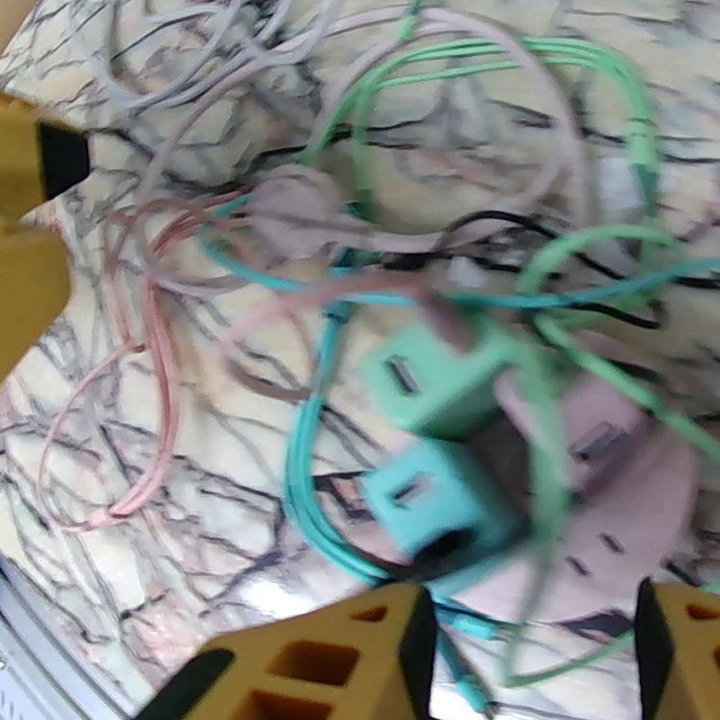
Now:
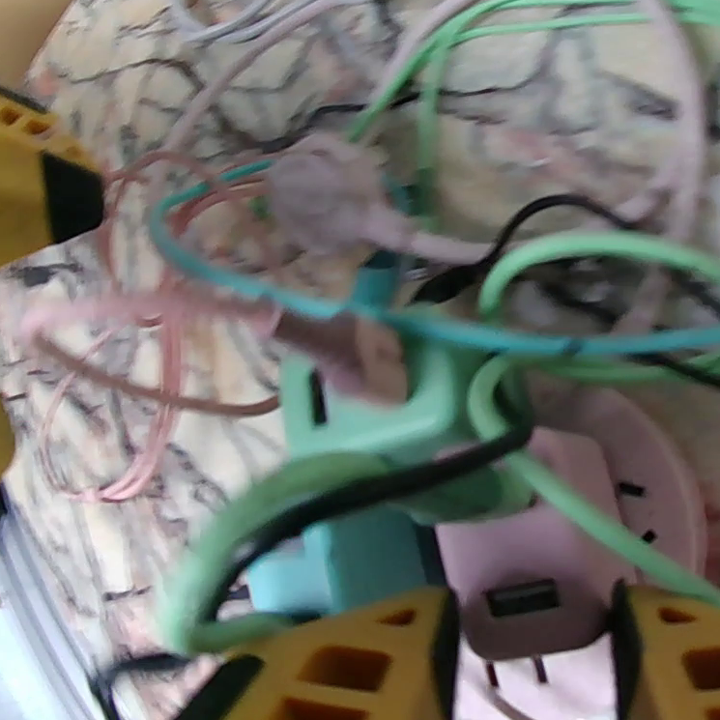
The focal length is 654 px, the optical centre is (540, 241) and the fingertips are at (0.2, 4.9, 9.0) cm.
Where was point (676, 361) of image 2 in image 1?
[607, 304]
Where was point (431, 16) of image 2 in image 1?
[349, 72]
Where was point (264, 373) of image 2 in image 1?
[249, 371]
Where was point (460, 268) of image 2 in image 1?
[413, 255]
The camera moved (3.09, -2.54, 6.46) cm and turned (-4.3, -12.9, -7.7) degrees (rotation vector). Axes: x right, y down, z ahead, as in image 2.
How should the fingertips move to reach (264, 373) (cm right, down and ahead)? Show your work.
Same point in image 1: (249, 371)
Lens distortion: small
Corrected for the turn = (249, 371) rotated by (4.3, 12.9, 7.7) degrees = (403, 286)
Parallax in x = 403 - 264 = 139 px
Pixels from centre = 403 - 540 = -137 px
Depth = (focal length * move right - pixels from centre * move ahead) / parallax = (654 * 3.09 - (-137) * 6.46) / 139 = (2020.86 - (-885.02)) / 139 = 2905.88 / 139 = 20.9 cm
Right of the camera ≈ -9.6 cm
Down from the camera ≈ 4.6 cm
Offset = (right, down, depth) - fingertips = (-9.6, 4.6, 20.9) - (0.2, 4.9, 9.0) = (-9.8, -0.3, 11.9) cm
Between the fingers? no
